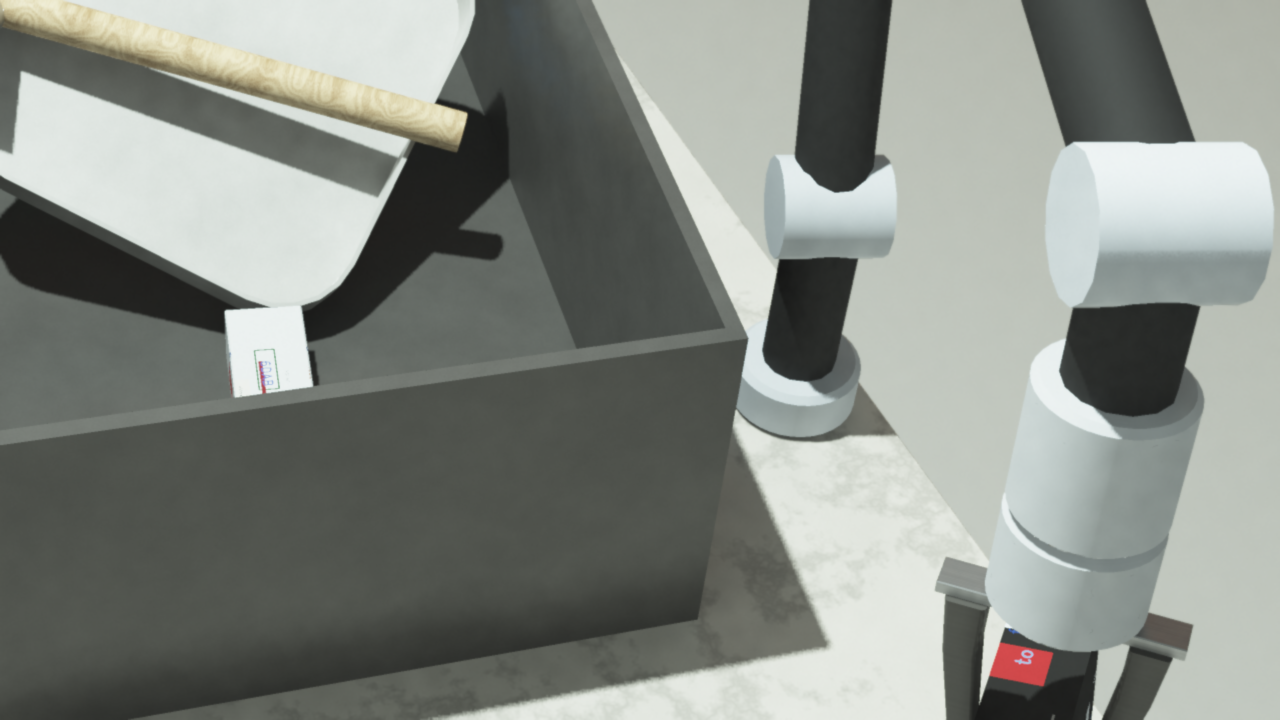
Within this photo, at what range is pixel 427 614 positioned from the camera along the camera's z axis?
1.261 metres

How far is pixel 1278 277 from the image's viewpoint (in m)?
3.039

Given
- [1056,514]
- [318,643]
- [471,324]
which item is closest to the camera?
[1056,514]

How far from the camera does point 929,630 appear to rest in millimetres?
1347

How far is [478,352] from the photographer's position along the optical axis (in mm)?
1465

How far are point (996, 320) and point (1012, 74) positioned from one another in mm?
504

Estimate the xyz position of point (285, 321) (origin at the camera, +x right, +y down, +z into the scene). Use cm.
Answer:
(-21.0, -2.3, 141.3)

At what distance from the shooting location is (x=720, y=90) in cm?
320.0

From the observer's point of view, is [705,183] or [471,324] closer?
[471,324]

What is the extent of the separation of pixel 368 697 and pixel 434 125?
1.197ft

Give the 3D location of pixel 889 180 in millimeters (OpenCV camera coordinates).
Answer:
(140, -101, 1340)

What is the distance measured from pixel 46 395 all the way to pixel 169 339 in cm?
8.4

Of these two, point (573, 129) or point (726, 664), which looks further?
point (573, 129)

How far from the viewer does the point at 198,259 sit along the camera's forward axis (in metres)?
1.457

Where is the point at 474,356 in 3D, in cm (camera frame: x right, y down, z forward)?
(-10.1, -0.2, 146.2)

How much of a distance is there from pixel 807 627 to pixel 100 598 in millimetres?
396

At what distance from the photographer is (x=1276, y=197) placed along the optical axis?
10.348 ft

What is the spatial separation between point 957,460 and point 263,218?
142.8 cm

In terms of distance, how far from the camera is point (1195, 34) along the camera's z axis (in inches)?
133.82

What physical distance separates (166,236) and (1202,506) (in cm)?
160.7

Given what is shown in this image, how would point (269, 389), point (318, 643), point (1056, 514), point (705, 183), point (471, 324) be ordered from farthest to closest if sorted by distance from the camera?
point (705, 183), point (471, 324), point (269, 389), point (318, 643), point (1056, 514)

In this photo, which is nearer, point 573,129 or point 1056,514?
point 1056,514

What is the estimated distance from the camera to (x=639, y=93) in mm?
1667
